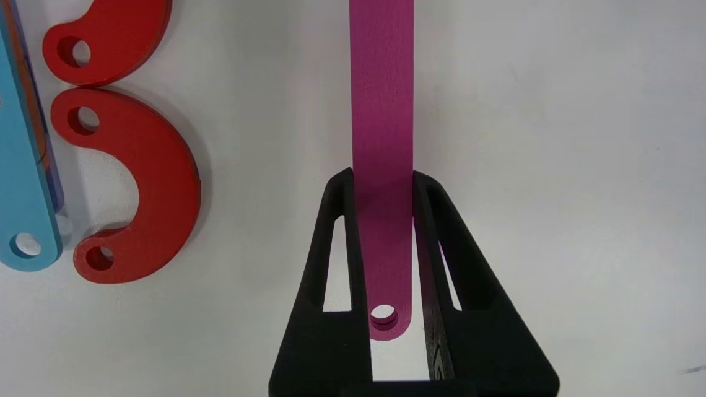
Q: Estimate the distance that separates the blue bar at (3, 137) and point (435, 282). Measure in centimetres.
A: 14.3 cm
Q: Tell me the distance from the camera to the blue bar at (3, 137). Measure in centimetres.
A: 12.9 cm
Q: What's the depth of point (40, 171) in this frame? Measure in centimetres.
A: 13.5 cm
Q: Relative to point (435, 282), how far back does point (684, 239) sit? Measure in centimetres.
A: 10.2 cm
